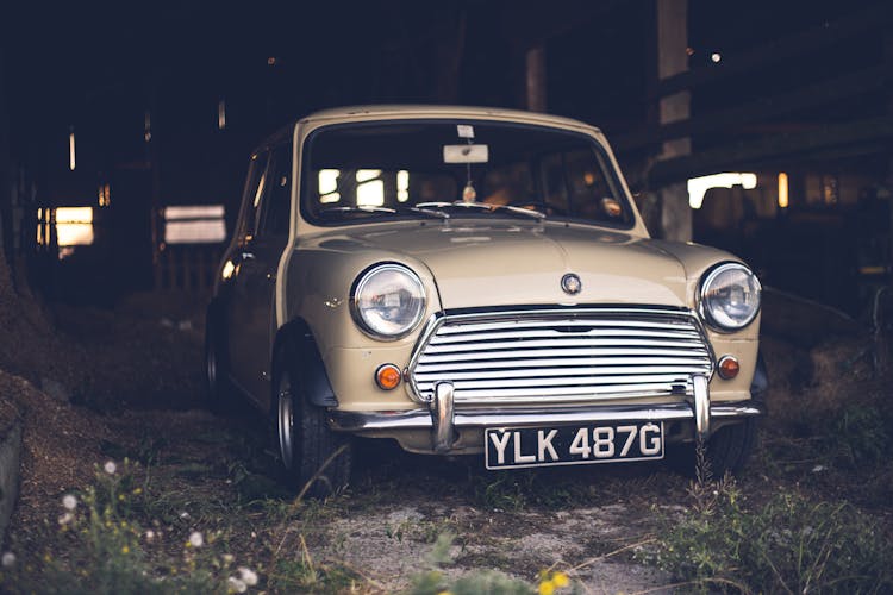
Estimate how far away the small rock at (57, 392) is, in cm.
559.8
